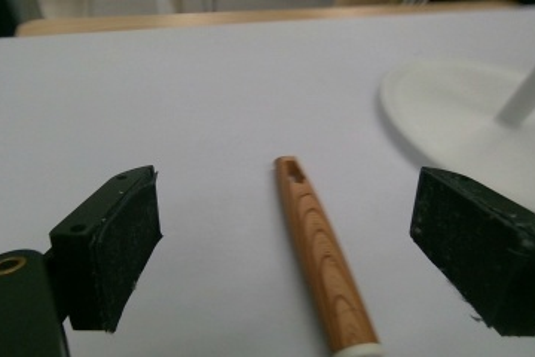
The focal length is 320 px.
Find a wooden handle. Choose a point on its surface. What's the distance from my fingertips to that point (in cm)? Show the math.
Where the fingertips would meet: pixel (280, 200), depth ≈ 11.4 cm
Wooden handle: pixel (320, 252), depth ≈ 15.6 cm
Ahead = object depth − fingertip depth = 15.6 − 11.4 = 4.2 cm
Right of the fingertips ≈ 2.3 cm
Down from the fingertips ≈ 2.8 cm
Total distance = √(ahead² + right² + down²) = √(4.2² + 2.3² + 2.8²) = 5.5 cm
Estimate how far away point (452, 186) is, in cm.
8.7
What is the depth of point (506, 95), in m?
0.297
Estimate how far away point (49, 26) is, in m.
0.376
